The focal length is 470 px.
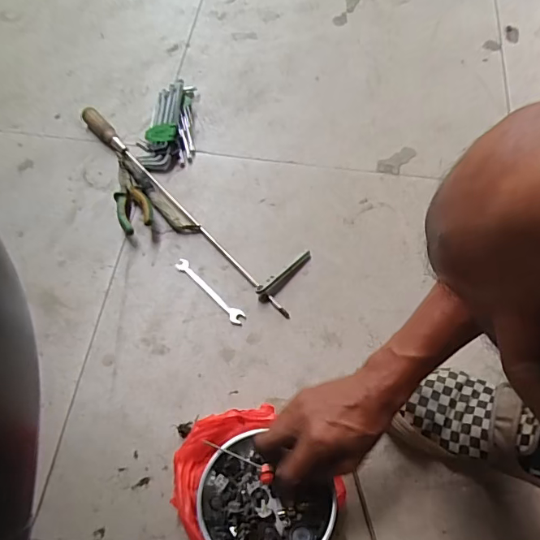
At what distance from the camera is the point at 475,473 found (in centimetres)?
53.8

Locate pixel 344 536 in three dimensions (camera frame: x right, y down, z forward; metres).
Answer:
(0.084, 0.300, 0.499)

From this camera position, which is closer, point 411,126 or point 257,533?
point 257,533

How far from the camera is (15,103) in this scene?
83.8 cm

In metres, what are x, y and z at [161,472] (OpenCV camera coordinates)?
(-0.130, 0.242, 0.537)

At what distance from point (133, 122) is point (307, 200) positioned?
1.096ft

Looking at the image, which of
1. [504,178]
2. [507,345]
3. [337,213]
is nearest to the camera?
[504,178]

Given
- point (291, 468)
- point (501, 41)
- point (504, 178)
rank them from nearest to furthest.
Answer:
1. point (504, 178)
2. point (291, 468)
3. point (501, 41)

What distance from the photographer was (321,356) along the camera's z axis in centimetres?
61.4

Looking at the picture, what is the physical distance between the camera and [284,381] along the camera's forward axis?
0.597m

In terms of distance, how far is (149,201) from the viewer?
2.361ft

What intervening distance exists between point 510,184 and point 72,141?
0.754 m

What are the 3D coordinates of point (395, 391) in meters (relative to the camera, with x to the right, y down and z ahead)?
(0.120, 0.117, 0.438)

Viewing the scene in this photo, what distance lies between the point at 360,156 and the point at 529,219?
1.981 feet

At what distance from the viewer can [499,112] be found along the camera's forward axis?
83.8cm

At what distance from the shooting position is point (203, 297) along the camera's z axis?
2.158ft

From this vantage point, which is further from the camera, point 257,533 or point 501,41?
point 501,41

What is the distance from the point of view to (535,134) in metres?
0.218

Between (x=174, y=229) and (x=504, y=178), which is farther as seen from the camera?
(x=174, y=229)

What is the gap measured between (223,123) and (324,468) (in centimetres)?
59.7

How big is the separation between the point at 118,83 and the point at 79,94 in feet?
0.231

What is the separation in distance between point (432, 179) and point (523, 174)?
1.875 ft

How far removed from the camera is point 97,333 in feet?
2.064
